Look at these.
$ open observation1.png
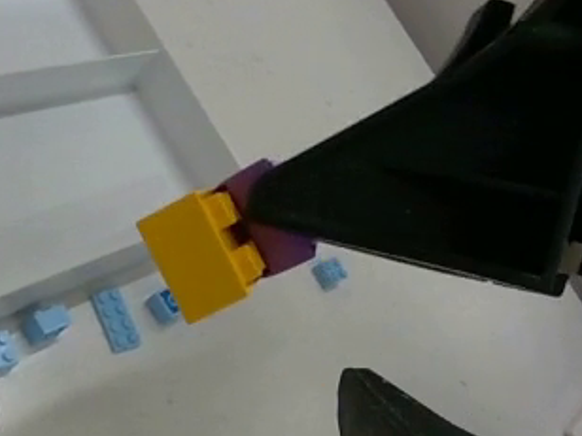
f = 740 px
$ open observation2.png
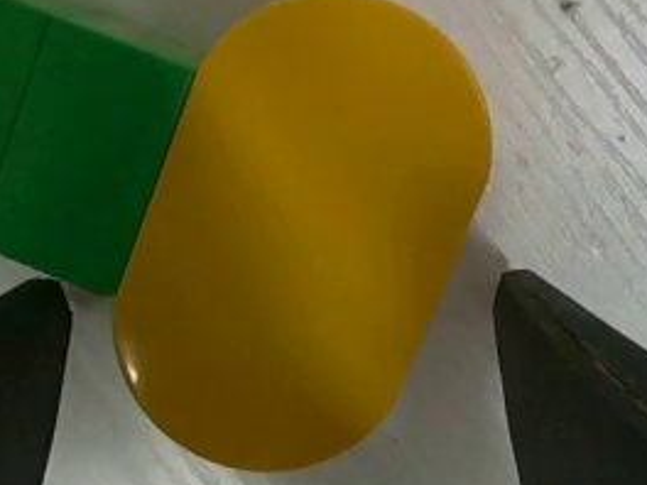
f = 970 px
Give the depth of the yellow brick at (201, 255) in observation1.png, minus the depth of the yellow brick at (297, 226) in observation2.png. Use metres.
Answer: 0.077
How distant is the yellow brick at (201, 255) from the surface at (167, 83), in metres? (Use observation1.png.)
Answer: 0.251
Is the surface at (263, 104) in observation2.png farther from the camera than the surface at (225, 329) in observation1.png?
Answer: No
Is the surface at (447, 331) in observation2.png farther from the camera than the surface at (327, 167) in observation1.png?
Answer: No
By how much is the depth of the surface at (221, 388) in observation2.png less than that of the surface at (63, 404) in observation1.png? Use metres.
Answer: 0.190
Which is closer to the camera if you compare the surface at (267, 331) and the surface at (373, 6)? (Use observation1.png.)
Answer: surface at (267, 331)
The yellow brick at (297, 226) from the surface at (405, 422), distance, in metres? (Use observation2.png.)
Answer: 0.052
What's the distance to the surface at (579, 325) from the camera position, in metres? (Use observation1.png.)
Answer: 0.663
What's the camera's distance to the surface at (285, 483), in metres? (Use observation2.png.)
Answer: 0.162
